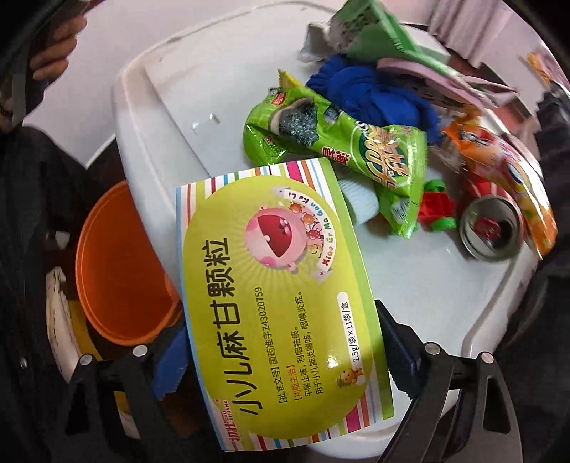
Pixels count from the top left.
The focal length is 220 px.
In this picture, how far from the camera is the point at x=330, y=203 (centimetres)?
The depth is 10.1 centimeters.
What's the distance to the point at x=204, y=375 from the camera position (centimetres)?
Looks like 7.6 centimeters.
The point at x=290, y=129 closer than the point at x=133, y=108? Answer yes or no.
yes
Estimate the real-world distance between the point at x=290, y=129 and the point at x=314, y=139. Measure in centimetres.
About 1.5 centimeters.
